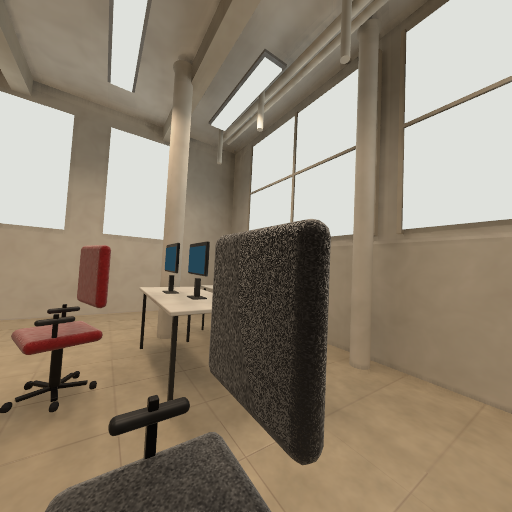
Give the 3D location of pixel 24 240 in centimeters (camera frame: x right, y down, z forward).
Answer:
(-403.7, -27.0, 392.7)

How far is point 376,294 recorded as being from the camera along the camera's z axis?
2797 millimetres

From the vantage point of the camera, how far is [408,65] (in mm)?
2628

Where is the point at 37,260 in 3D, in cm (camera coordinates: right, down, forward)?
(-389.8, 8.0, 401.8)

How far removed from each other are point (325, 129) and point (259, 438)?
3997 millimetres

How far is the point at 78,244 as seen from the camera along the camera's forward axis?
4342 mm

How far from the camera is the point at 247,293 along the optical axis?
57.7 cm

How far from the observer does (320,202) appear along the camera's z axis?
11.747ft

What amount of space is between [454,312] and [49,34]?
6.129 meters

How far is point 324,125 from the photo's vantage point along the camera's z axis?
11.870 ft

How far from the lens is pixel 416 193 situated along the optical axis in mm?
2471

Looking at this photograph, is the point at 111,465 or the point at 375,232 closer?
the point at 111,465

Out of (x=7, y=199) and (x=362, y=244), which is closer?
(x=362, y=244)

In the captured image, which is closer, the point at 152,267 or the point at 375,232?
the point at 375,232

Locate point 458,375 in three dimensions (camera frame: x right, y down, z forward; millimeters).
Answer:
(1903, 1123, 2117)

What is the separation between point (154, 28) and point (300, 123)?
250.1 centimetres

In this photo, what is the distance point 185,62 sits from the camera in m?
3.362

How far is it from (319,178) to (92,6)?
11.995 feet

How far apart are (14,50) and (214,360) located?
204.30 inches

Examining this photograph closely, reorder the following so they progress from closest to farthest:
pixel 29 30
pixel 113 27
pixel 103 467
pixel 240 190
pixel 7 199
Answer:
1. pixel 103 467
2. pixel 113 27
3. pixel 29 30
4. pixel 7 199
5. pixel 240 190

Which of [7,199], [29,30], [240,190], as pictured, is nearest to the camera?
[29,30]

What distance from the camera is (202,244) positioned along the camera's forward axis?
2108 mm

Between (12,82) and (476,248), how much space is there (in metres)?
6.724
